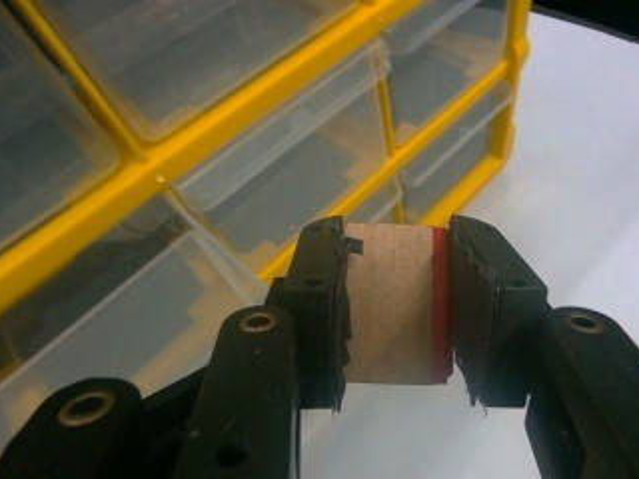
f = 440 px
Operator: Check whether the distance from the camera to the point at column 168, row 70 is below 0.3 metres. Write 1 for yes and 0 for no.
Robot: 1
Operator: Checking: how far is the drawer fronts near column 262, row 188 from my camera right now?
Robot: Approximately 0.212 metres.
Operator: I'm checking: the point at column 368, row 436 further than 0.2 metres from the camera? Write 1 for yes and 0 for no.
Robot: 1
Operator: what depth is the point at column 522, row 132 at
Robot: About 0.410 metres from the camera.
Operator: How far is the point at column 522, row 132 to the point at column 368, row 436?
Robot: The distance is about 0.314 metres.
Operator: how far away is the point at column 88, row 244 from the camera in this shot
Robot: About 0.175 metres.
